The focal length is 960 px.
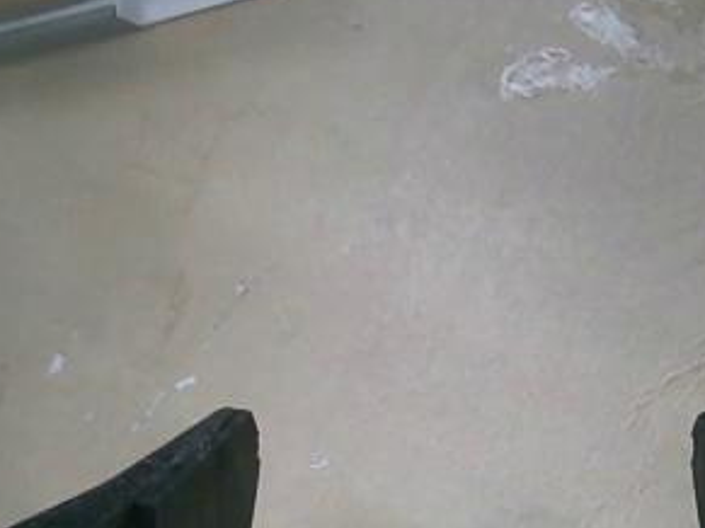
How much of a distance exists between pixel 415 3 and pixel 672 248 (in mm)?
109

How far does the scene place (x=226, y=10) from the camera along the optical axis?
1.070 feet

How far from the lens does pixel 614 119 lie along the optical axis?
0.860 ft

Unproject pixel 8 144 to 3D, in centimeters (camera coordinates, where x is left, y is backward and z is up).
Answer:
(12.2, -36.5, 4.2)

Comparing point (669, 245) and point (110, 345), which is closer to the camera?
point (669, 245)

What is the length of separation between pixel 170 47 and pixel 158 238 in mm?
64

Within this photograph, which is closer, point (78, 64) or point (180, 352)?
point (180, 352)

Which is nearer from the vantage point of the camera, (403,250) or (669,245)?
(669,245)

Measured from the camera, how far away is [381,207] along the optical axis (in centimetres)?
29.3

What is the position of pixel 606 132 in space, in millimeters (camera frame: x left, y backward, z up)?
(-72, -263, 37)

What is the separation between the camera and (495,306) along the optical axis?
0.274 metres

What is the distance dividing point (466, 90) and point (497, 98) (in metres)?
0.010

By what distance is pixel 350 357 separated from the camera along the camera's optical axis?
294mm

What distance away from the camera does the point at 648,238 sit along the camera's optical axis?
0.836 feet

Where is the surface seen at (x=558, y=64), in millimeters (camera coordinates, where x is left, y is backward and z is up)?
(-59, -271, 57)

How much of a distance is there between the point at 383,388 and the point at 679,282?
0.093 metres

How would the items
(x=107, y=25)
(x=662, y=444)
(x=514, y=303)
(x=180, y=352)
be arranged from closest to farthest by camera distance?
(x=662, y=444) < (x=514, y=303) < (x=180, y=352) < (x=107, y=25)

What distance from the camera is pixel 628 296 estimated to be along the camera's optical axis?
25.6 centimetres

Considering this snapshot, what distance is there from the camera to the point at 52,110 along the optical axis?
0.357m

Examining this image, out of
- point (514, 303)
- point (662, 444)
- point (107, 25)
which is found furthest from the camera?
point (107, 25)

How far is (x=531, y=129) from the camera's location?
273 mm

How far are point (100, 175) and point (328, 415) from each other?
0.393 feet

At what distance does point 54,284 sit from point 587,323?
19.1cm
